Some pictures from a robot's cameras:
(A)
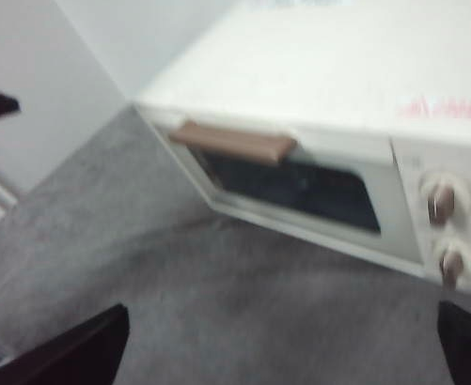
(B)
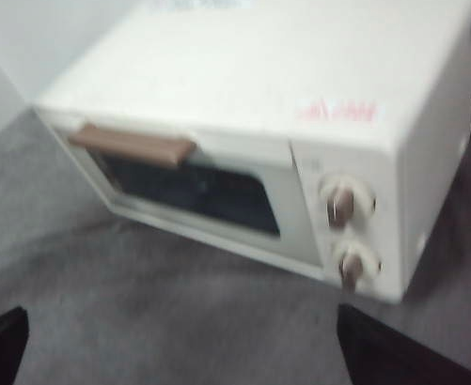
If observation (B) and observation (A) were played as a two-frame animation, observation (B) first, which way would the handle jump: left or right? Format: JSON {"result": "right"}
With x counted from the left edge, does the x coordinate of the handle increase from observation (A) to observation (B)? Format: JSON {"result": "no"}
